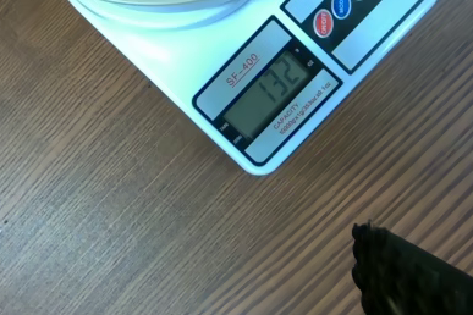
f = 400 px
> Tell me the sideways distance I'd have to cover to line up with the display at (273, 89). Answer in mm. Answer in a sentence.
Compared with the fingertips, the display at (273, 89) sits off to the side by 53 millimeters right.
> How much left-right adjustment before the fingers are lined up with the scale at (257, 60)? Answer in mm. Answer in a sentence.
For the fingers to line up with the scale, the hand should shift 44 millimeters right.
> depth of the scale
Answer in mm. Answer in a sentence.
The z-distance from the camera to the scale is 222 millimeters.
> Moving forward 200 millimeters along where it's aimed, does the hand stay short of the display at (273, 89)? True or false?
False
